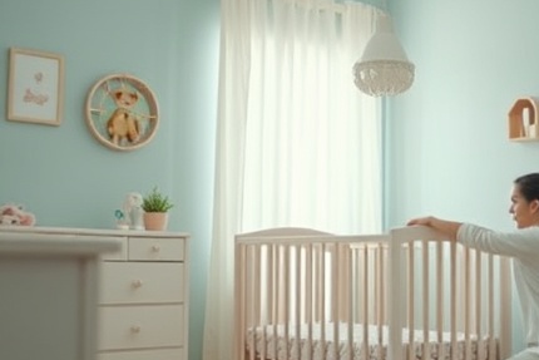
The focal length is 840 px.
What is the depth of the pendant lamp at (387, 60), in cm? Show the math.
Edges: (381, 13), (382, 97)
Actual size ≈ 37.1 cm
Size in pixels = sqrt((382 - 381)^2 + (97 - 13)^2) = 84 px
Depth = focal length * actual size / size in pixels = 840 * 37.1 / 84 = 371.0 cm
